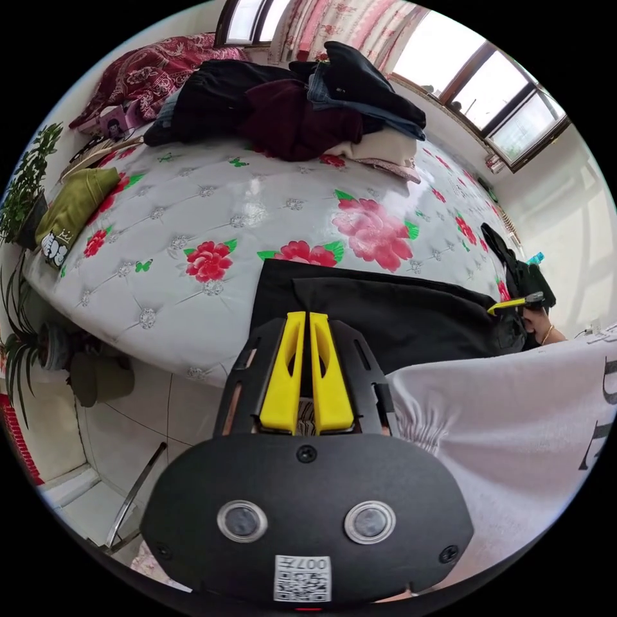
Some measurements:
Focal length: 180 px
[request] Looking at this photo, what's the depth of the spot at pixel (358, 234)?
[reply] 40.5cm
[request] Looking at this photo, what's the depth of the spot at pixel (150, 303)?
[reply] 25.6cm
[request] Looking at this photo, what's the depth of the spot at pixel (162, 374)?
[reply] 98.5cm
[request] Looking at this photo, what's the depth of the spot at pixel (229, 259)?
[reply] 31.8cm
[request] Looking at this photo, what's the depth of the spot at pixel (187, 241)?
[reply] 30.7cm
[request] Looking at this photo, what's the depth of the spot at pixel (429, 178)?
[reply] 66.6cm
